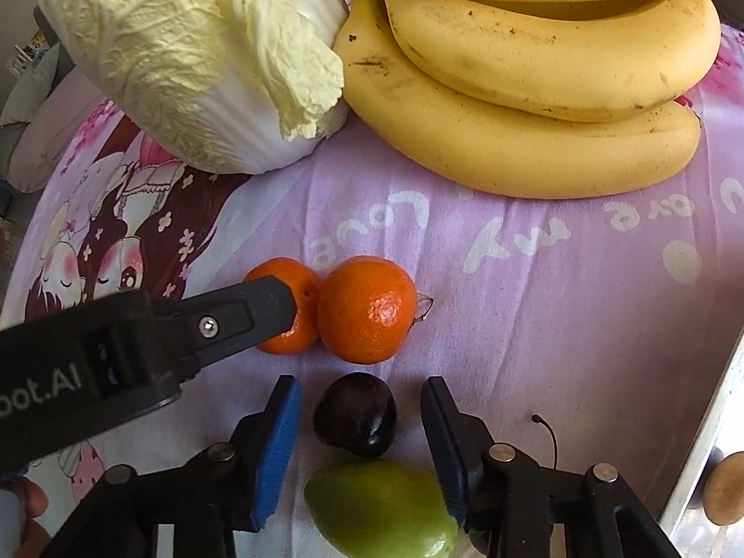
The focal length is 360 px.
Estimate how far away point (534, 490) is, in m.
0.06
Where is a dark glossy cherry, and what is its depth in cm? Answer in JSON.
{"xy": [355, 422], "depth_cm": 11.0}
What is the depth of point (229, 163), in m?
0.15
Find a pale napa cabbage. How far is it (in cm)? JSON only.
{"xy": [182, 21], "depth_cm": 7.2}
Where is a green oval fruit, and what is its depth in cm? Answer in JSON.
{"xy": [380, 515], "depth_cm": 9.1}
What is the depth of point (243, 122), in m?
0.12
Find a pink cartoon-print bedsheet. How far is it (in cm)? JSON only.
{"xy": [554, 288], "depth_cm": 11.6}
